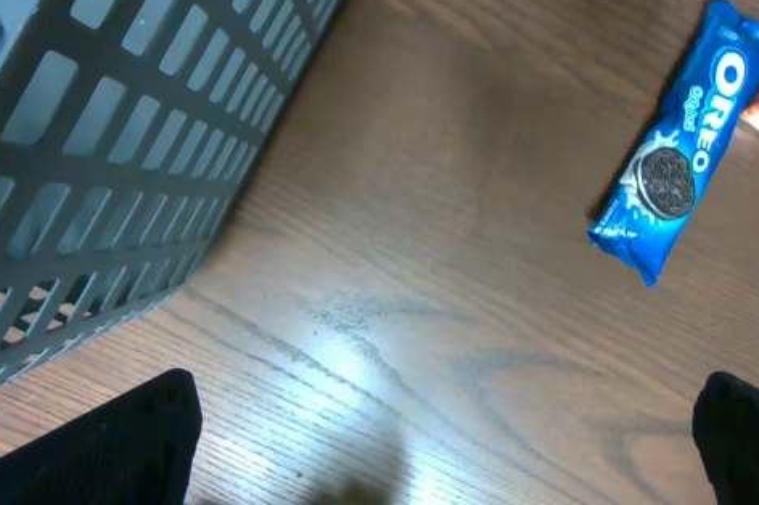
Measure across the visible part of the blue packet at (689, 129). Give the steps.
True span ≈ 18.9 cm
Edges: (619, 256), (751, 20)
Span in the image = √((751 − 619)² + (256 − 20)²) = 270 px
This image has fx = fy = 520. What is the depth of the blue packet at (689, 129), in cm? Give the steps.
Distance from the camera = focal length × true span ÷ span in the image = 520 × 18.9 ÷ 270 = 36.4 cm
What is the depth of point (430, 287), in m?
0.37
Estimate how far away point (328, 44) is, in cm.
37.4
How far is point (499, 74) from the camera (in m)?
0.38
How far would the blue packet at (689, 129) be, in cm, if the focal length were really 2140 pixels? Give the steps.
Distance from the camera = focal length × true span ÷ span in the image = 2140 × 18.9 ÷ 270 = 149.8 cm
